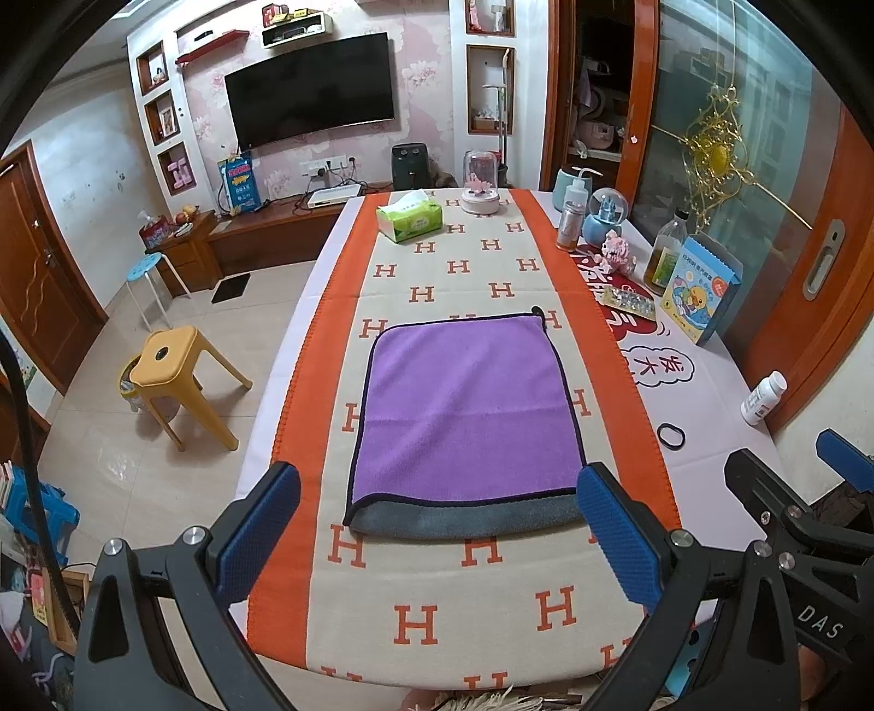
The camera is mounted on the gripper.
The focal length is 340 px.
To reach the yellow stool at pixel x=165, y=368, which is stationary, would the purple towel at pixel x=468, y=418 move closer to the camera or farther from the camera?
farther

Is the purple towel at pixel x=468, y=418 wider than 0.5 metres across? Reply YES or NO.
NO

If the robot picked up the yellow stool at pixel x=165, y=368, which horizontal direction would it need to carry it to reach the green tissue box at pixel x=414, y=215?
right

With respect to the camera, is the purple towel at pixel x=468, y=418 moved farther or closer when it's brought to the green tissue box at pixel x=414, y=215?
farther

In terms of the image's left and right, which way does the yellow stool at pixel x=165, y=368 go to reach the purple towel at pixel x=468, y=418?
right

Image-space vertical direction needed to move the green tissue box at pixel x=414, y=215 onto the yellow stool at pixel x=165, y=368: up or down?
down

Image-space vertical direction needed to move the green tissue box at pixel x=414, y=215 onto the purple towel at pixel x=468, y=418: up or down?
down

